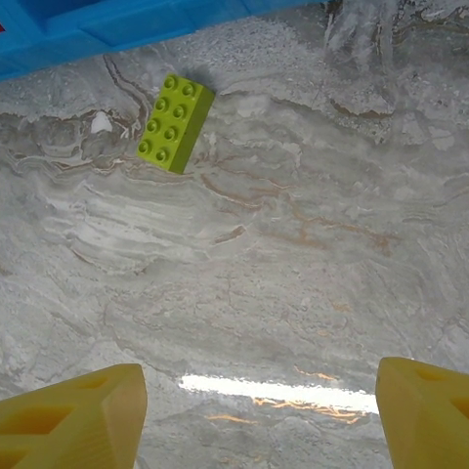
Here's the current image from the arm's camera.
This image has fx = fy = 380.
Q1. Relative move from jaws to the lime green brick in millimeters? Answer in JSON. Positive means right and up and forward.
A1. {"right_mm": -50, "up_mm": 43, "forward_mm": 209}

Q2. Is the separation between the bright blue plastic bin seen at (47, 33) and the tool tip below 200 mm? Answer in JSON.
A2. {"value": false}

